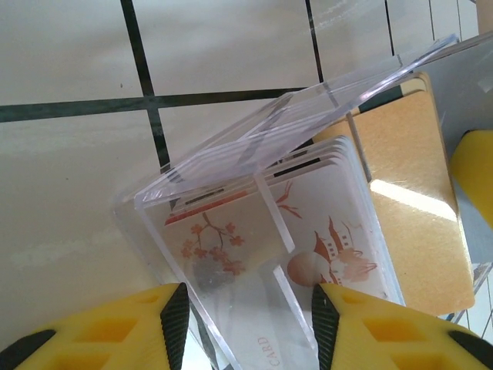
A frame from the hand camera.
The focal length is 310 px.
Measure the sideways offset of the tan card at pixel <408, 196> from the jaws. right: 1.9 inches
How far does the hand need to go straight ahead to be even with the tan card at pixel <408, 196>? 0.5 inches
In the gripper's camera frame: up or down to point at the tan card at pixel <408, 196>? up
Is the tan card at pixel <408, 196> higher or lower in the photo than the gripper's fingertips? higher
